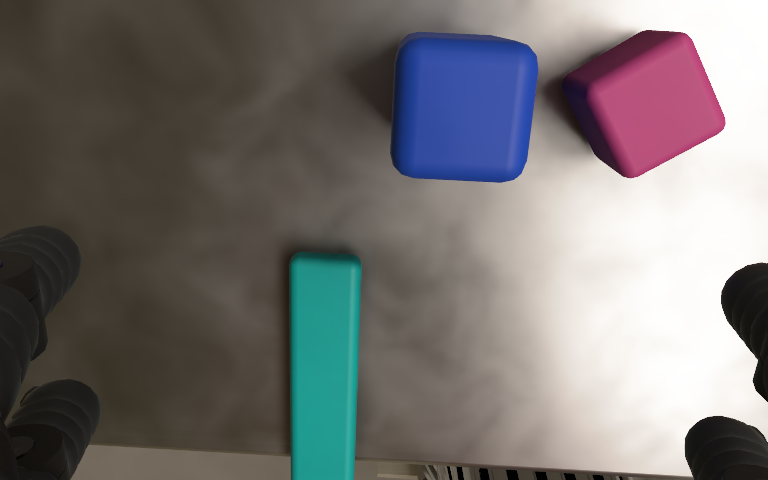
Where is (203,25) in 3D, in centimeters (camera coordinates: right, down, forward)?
(-9.1, -10.8, 30.8)

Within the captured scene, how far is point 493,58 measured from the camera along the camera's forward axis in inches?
8.83

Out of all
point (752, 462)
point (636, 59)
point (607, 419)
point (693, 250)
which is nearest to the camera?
point (752, 462)

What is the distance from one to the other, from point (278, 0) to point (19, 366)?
254 millimetres

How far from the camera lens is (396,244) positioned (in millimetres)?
345

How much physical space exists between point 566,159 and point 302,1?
15.8cm

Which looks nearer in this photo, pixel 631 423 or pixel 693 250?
pixel 693 250

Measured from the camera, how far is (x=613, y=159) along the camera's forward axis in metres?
0.28

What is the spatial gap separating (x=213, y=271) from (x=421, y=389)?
0.14 metres

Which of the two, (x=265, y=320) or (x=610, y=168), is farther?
(x=265, y=320)

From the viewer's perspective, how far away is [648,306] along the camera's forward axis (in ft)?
1.16

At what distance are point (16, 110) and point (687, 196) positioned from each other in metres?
0.36

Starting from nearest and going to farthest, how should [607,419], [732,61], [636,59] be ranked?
[636,59], [732,61], [607,419]

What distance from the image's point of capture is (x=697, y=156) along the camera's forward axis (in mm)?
323

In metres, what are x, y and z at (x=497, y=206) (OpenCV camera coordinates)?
(0.062, -0.018, 0.336)

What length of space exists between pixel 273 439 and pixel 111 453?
1.27 metres

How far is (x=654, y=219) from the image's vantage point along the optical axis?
0.34m

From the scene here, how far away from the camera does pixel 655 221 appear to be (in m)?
0.34

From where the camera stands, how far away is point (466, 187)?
33.3 centimetres

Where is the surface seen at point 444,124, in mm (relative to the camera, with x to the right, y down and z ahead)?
(23, -44, 232)

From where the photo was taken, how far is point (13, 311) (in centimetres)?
9.4

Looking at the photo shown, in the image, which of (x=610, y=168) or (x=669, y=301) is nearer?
(x=610, y=168)

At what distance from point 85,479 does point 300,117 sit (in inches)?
58.85
